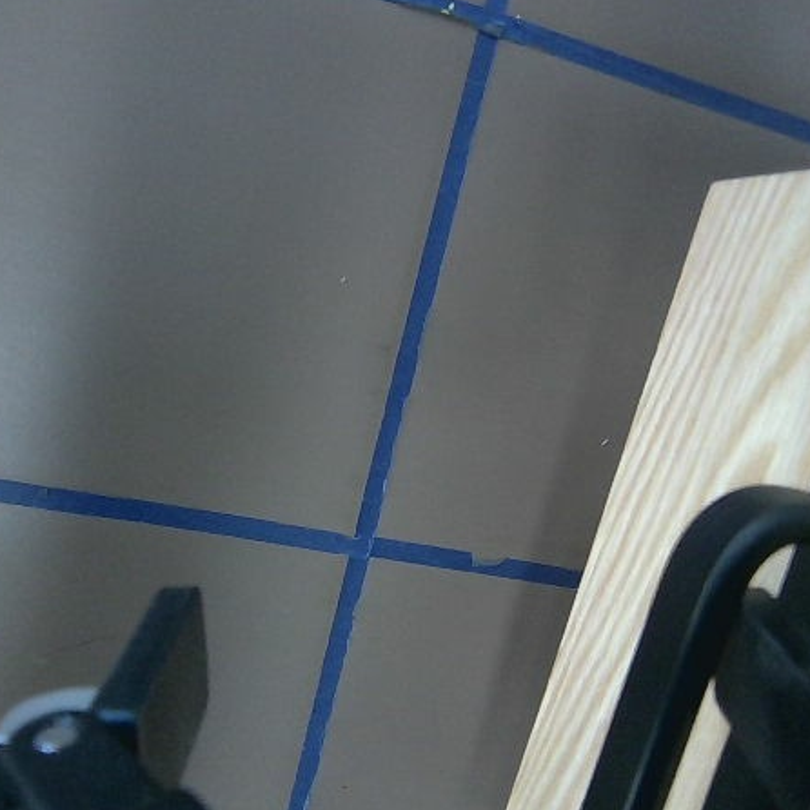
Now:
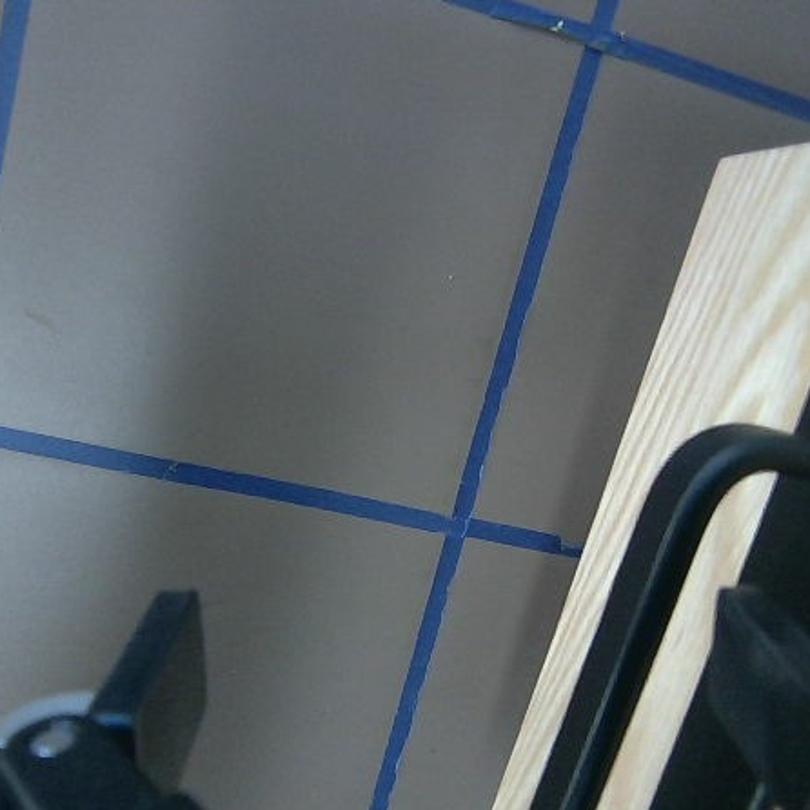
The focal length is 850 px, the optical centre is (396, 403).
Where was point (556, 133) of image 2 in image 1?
[452, 124]
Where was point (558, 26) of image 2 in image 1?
[449, 8]
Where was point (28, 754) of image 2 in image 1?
on the gripper
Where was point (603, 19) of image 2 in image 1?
[498, 1]
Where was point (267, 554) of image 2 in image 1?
[154, 584]
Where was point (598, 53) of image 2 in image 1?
[493, 38]
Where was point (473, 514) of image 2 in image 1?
[377, 533]
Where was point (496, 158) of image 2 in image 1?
[388, 152]
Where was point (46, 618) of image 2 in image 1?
out of view
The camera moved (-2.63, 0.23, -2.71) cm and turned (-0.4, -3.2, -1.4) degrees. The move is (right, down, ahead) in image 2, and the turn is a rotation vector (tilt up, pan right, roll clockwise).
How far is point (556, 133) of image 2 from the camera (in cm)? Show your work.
Same point in image 1: (452, 124)
Lens distortion: small
Without the rotation = (452, 124) rotated by (0.4, 3.2, 1.4) degrees = (507, 118)
Shift in x = 507 - 556 = -49 px
Pixels from centre = 507 - 396 = 111 px
Depth = (focal length × move right - pixels from centre × move ahead) / shift = (850 × (-2.63) - 111 × (-2.71)) / (-49) = (-2235.5 - (-300.81)) / (-49) = -1934.69 / (-49) = 39.5 cm
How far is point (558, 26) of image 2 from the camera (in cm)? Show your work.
Same point in image 1: (449, 8)
Lens distortion: small
Without the rotation = (449, 8) rotated by (0.4, 3.2, 1.4) degrees = (507, 1)
Shift in x = 507 - 558 = -51 px
Pixels from centre = 507 - 396 = 111 px
Depth = (focal length × move right - pixels from centre × move ahead) / shift = (850 × (-2.63) - 111 × (-2.71)) / (-51) = (-2235.5 - (-300.81)) / (-51) = -1934.69 / (-51) = 37.9 cm
